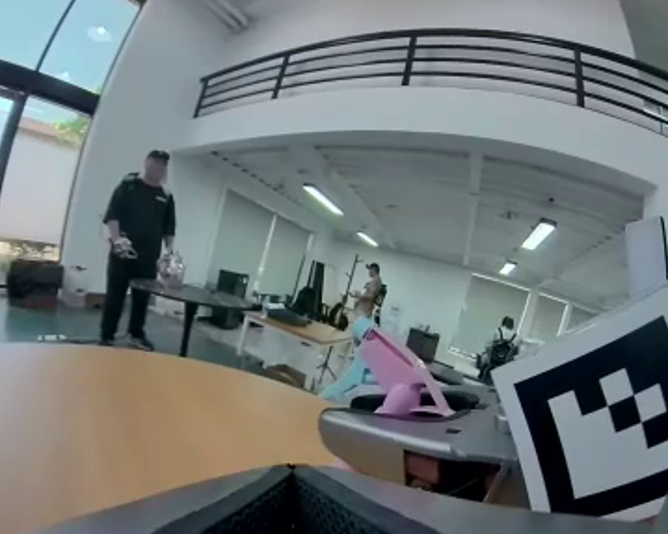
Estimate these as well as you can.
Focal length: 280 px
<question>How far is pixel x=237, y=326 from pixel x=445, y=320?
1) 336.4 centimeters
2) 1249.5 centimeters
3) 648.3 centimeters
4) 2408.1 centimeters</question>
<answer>1) 336.4 centimeters</answer>
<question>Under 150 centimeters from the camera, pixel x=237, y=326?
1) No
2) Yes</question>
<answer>1) No</answer>
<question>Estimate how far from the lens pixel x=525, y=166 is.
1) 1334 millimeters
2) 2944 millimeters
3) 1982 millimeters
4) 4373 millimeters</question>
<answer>3) 1982 millimeters</answer>
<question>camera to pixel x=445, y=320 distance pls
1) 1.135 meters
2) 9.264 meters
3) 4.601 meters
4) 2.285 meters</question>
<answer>3) 4.601 meters</answer>
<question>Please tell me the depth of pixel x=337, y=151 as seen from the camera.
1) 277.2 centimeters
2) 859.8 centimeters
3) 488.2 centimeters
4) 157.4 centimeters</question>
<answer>1) 277.2 centimeters</answer>
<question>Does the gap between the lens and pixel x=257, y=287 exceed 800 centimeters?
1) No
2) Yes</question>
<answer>1) No</answer>
